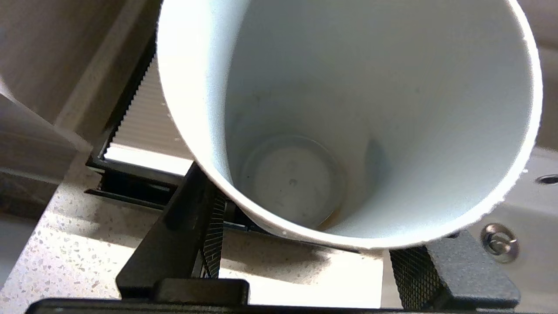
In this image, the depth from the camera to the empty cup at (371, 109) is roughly 11 cm.
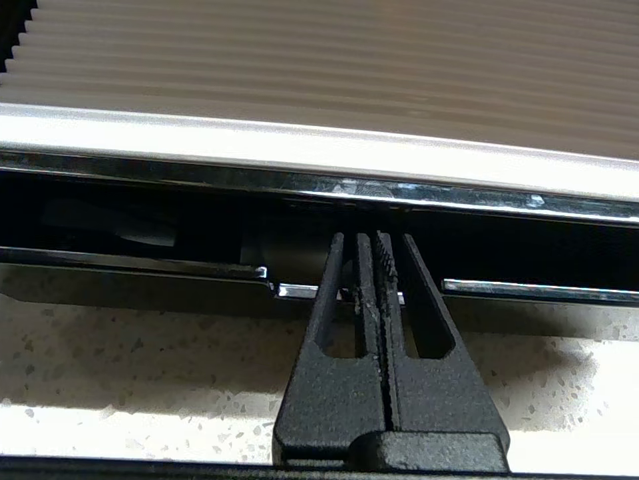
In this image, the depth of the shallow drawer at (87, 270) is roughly 11 cm.
